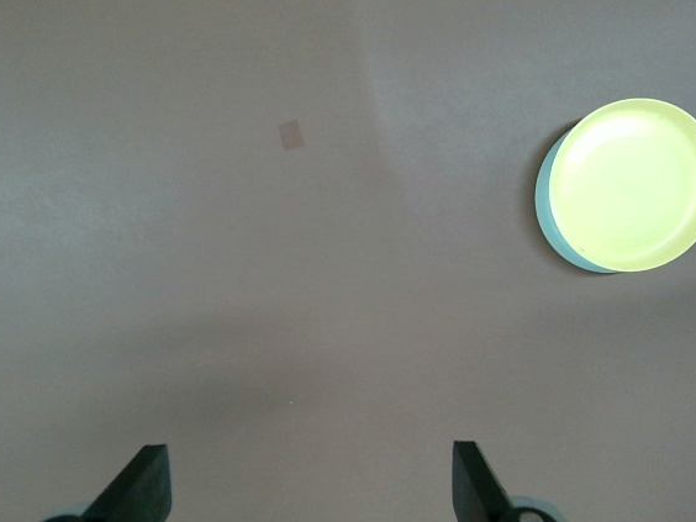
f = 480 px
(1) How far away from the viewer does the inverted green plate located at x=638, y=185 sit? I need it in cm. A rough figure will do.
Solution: 53 cm
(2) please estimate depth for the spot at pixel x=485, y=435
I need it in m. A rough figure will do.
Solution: 0.58 m
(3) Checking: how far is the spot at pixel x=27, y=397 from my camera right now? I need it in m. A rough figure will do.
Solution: 0.58 m
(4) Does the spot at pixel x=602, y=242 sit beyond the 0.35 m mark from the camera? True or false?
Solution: true
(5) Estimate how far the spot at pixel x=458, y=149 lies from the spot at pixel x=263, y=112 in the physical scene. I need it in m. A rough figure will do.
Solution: 0.22 m
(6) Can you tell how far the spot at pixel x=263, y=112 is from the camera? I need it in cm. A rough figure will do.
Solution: 54 cm
